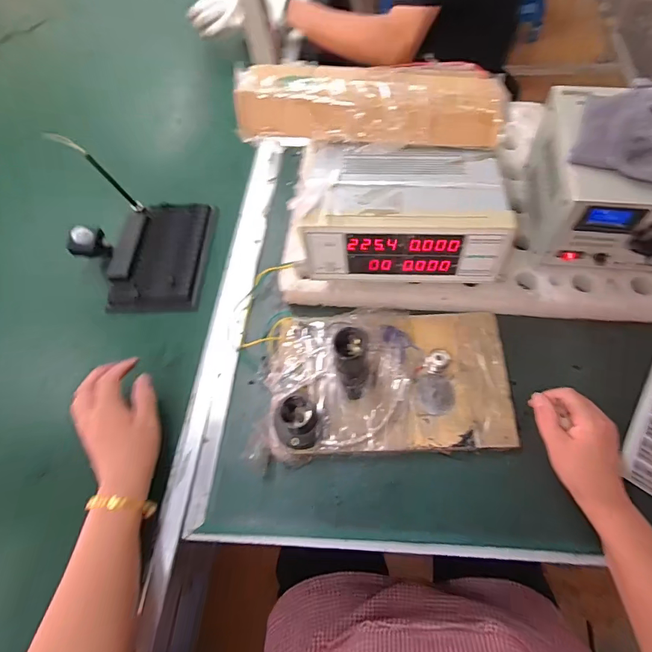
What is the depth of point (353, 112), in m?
0.453
